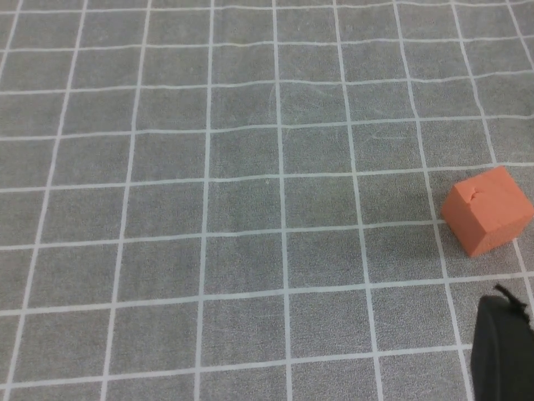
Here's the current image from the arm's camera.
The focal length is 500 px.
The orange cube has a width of 4.6 centimetres.
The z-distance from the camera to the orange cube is 28.6 centimetres.
